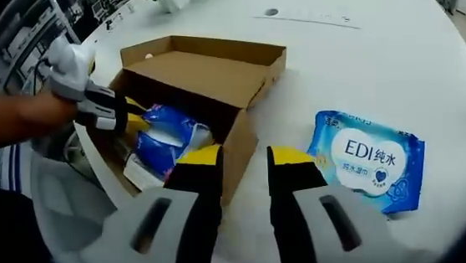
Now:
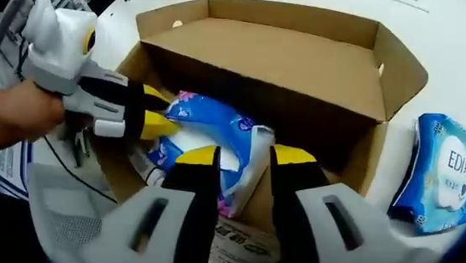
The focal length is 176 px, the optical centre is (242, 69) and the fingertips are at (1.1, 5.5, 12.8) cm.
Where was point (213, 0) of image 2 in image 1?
[174, 37]
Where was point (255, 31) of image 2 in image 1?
[198, 61]
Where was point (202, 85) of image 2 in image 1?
[161, 95]
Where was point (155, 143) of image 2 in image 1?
[135, 136]
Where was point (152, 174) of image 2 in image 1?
[130, 155]
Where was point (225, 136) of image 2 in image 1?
[178, 131]
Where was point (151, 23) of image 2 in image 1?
[131, 56]
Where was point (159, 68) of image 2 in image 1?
[135, 85]
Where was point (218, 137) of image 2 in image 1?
[173, 131]
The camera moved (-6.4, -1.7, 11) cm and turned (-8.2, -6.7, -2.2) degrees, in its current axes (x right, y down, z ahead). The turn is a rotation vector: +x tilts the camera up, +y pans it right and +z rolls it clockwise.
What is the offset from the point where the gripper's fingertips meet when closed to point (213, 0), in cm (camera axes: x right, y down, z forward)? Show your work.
Same point in image 1: (174, 37)
Lens distortion: too large to triangulate
Estimated depth ~ 31.2 cm
Right of the camera ~ -5.5 cm
Down from the camera ~ -12.9 cm
From the fingertips = (right, down, depth) - fingertips = (-5.5, -12.9, 31.2) - (1.1, 5.5, 12.8) = (-6.6, -18.4, 18.4) cm
Would the fingertips close on that exact spot? no
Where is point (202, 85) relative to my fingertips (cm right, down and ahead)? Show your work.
Same point in image 1: (161, 95)
Lens distortion: too large to triangulate
Estimated depth ~ 18.9 cm
Right of the camera = (x - centre x) * depth / focal length = (202 - 242) * 18.9 / 176 = -4.3 cm
Down from the camera = (y - centre y) * depth / focal length = (85 - 69) * 18.9 / 176 = 1.7 cm
From the fingertips = (right, down, depth) - fingertips = (-4.3, 1.7, 18.9) - (1.1, 5.5, 12.8) = (-5.4, -3.8, 6.1) cm
Would the fingertips close on that exact spot? no
